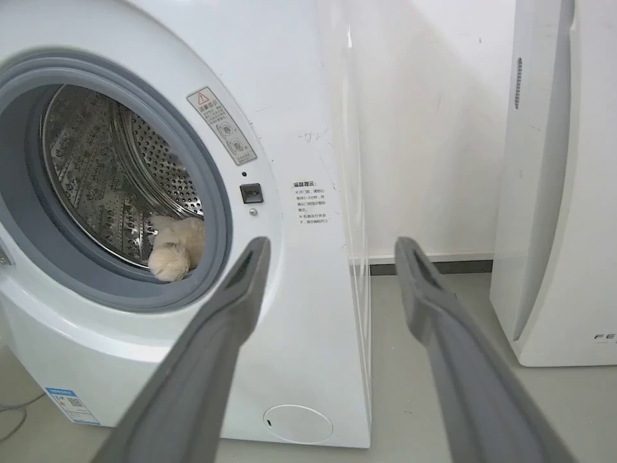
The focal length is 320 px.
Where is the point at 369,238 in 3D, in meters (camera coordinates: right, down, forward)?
(0.180, 0.021, 0.920)

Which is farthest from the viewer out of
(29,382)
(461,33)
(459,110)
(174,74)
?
(29,382)

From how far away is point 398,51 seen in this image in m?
0.673

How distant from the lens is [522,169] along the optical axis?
51.5 cm

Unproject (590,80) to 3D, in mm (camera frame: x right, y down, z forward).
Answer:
(352, -190, 361)

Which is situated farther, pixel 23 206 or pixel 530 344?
pixel 530 344

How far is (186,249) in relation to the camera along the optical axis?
0.546m

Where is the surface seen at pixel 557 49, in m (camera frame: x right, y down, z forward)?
(0.323, -0.236, 0.379)

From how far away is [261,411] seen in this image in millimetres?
516

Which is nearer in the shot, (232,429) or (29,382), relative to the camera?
(232,429)

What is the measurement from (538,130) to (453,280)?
53.8cm

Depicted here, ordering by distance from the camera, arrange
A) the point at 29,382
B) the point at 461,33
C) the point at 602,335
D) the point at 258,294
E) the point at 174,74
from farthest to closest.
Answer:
the point at 29,382 > the point at 461,33 > the point at 602,335 > the point at 174,74 > the point at 258,294

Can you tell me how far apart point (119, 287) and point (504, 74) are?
2.773 feet

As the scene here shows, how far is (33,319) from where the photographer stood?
506 millimetres

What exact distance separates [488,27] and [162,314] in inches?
31.90

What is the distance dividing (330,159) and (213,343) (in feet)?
0.821

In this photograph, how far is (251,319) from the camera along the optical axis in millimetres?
87

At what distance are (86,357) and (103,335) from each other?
0.051 m

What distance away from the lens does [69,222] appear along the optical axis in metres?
0.526

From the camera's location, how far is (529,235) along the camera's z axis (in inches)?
20.22

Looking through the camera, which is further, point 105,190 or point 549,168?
point 105,190

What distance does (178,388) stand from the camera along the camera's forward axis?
2.41 inches

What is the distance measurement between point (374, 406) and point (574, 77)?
24.70 inches
